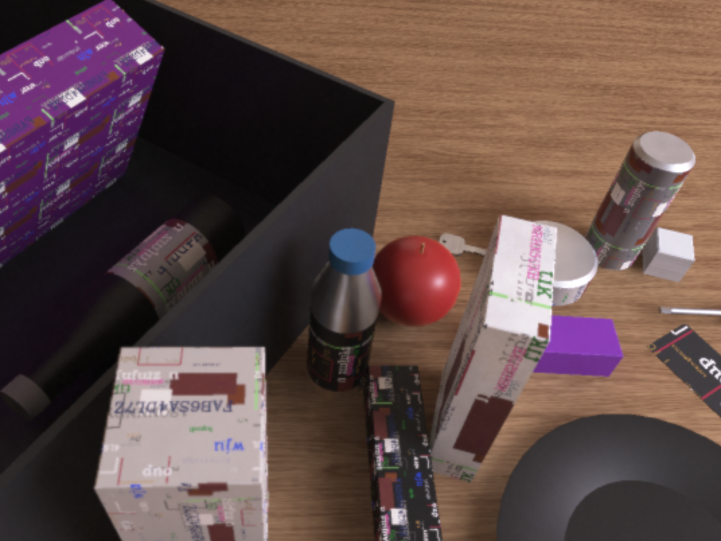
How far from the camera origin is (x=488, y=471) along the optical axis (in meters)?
0.503

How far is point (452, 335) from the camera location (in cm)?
58.5

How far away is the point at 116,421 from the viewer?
29.2cm

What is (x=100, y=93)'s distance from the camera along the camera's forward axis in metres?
0.487

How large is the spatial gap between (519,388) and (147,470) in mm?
219

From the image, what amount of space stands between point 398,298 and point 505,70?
472 mm

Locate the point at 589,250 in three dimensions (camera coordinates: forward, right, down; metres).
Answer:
(0.622, 0.215, -0.018)

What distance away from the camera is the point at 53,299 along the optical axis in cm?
56.4

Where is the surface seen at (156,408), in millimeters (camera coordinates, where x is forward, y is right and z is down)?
(299, -93, 63)

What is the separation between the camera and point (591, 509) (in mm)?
487

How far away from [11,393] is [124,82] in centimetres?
24.5

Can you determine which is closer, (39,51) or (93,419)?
(93,419)

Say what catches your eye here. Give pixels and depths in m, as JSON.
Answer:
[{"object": "box", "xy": [494, 345], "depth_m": 0.368}, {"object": "block", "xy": [667, 255], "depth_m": 0.632}, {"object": "card", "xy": [705, 372], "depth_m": 0.585}, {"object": "bottle", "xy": [343, 316], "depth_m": 0.446}]

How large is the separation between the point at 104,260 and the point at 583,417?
43.7 centimetres

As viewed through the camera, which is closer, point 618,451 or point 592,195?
point 618,451

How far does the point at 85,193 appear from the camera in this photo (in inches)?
24.41

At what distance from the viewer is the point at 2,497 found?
0.294 m
